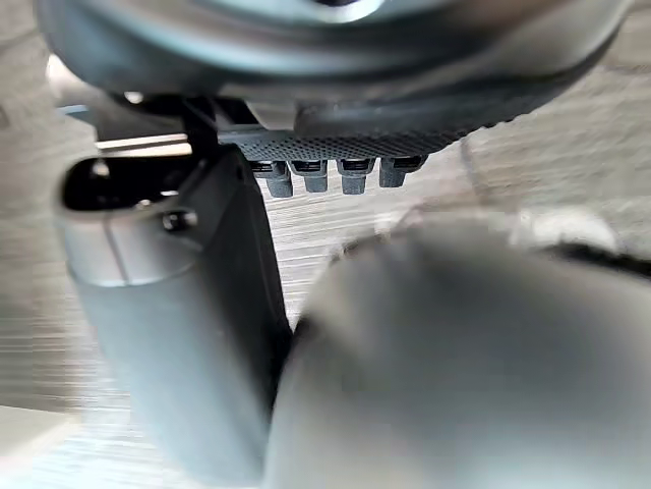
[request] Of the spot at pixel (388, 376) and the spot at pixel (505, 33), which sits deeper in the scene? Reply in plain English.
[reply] The spot at pixel (388, 376), by depth.
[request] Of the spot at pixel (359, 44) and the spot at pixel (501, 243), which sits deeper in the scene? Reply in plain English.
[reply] The spot at pixel (501, 243), by depth.
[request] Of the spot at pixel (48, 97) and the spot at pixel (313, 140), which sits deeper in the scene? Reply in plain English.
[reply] The spot at pixel (48, 97), by depth.
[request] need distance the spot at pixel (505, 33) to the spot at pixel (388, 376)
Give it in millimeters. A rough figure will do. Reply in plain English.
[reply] Just about 63 millimeters.
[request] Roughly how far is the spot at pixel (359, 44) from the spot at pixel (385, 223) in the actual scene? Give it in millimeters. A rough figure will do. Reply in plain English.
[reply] About 618 millimeters.
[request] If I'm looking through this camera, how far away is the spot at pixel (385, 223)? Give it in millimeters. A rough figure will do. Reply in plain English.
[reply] It's 651 millimeters away.
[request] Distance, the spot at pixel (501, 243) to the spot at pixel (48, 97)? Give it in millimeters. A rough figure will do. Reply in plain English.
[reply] 1191 millimeters
